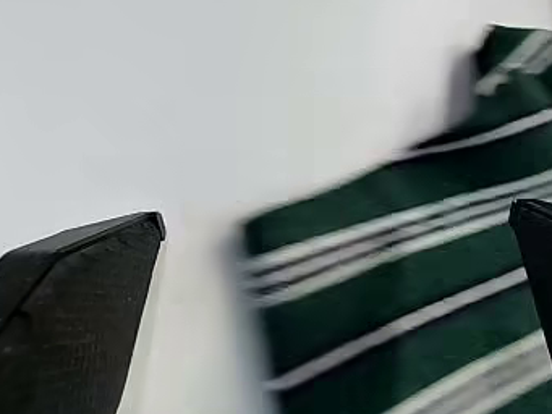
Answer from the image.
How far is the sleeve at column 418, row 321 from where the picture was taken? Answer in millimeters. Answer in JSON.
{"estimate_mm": 115}
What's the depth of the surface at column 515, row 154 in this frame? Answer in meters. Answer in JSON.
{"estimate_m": 0.14}
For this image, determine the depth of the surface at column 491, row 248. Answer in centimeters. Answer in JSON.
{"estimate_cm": 13}
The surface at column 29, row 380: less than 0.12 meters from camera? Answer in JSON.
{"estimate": true}
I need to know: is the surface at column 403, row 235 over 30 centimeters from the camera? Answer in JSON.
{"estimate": false}
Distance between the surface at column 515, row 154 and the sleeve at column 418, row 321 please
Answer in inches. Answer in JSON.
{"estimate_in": 2}
